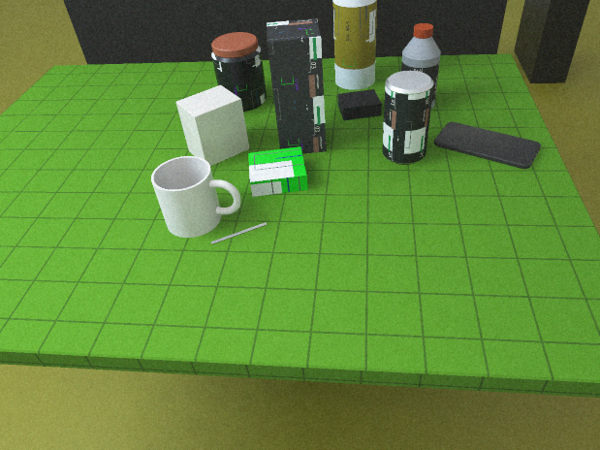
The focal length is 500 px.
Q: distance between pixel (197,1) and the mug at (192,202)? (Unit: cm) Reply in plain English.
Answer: About 72.1 cm, straight-line.
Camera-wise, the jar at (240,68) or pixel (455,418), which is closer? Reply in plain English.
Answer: The jar at (240,68) is the nearer one.
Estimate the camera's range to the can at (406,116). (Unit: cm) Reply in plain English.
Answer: 68.9 cm.
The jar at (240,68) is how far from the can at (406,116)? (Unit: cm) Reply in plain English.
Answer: About 31.6 cm apart.
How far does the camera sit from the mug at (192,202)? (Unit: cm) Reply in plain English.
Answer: 62.6 cm, roughly.
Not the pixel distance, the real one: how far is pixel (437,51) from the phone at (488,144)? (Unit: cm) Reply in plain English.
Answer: Approximately 17.6 cm.
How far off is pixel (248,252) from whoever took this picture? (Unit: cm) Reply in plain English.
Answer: The depth is 63.2 cm.
